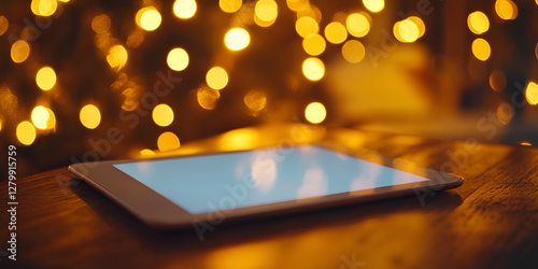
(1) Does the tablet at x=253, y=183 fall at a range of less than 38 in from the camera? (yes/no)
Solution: yes
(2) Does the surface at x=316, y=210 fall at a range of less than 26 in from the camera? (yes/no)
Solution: yes
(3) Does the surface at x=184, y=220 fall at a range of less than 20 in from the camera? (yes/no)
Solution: yes
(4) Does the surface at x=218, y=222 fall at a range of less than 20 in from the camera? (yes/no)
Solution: yes
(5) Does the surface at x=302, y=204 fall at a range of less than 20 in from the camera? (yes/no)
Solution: yes
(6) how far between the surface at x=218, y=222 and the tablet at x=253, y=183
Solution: 3.2 in
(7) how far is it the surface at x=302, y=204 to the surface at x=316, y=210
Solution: 0.5 in
